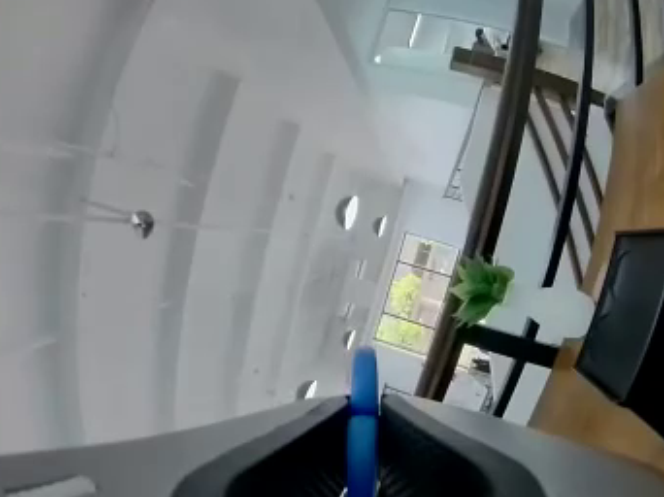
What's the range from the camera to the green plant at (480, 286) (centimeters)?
Roughly 57.2 cm.

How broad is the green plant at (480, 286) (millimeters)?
Close to 103 mm.

